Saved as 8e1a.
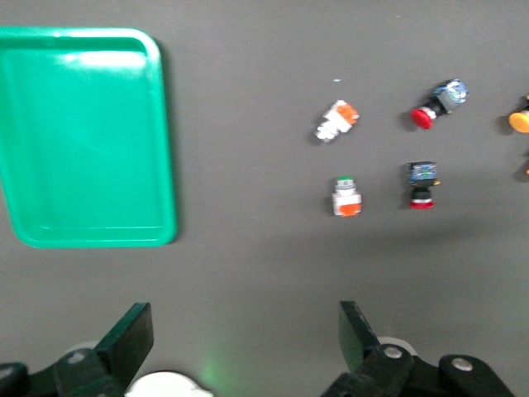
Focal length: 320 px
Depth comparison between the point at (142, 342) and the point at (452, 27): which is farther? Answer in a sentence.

My answer is the point at (452, 27).

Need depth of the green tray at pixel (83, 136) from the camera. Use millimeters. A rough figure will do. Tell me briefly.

Depth: 508 mm.

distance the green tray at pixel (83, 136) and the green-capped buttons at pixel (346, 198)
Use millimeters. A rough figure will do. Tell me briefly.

approx 435 mm

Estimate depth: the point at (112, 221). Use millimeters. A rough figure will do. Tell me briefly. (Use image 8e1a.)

550 mm.

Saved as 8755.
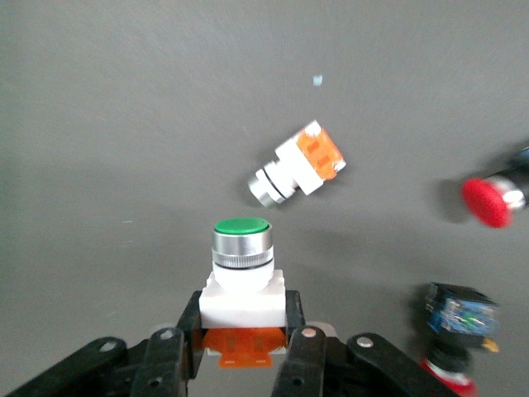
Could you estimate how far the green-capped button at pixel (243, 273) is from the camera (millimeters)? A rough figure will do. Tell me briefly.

138 mm, roughly.

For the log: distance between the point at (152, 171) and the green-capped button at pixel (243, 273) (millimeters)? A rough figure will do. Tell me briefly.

roughly 147 mm

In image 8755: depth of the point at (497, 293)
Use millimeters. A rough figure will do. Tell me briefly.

254 mm.

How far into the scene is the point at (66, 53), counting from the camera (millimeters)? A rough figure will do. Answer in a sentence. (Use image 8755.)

I'd estimate 234 mm.

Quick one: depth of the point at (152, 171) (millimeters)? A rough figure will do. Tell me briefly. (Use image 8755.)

About 249 mm from the camera.

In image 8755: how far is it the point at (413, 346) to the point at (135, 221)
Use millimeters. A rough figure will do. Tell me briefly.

Somewhere around 252 mm.

